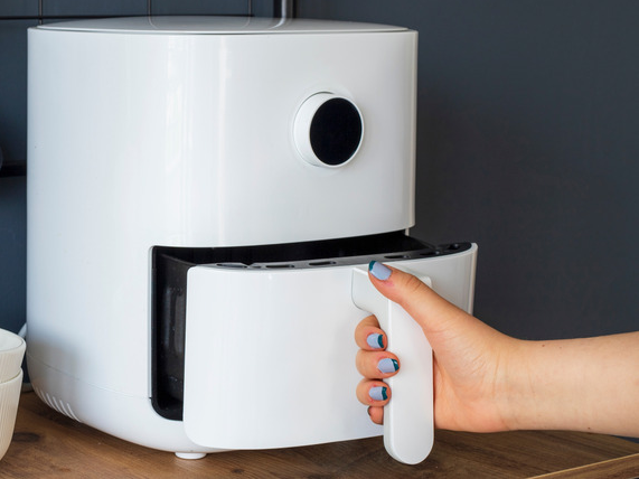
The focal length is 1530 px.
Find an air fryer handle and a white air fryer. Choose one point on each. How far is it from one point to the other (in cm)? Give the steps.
Air fryer handle: pixel (410, 375), depth ≈ 97.4 cm
White air fryer: pixel (225, 228), depth ≈ 99.9 cm
Offset across the image ≈ 15.0 cm
Depth offset = 99.9 - 97.4 = 2.5 cm
Straight-line distance = √(offset across the image² + depth offset²) = √(15.0² + 2.5²) = 15.2 cm
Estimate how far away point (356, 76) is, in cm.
101.6
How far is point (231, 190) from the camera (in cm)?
99.4
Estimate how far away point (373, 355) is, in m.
0.977
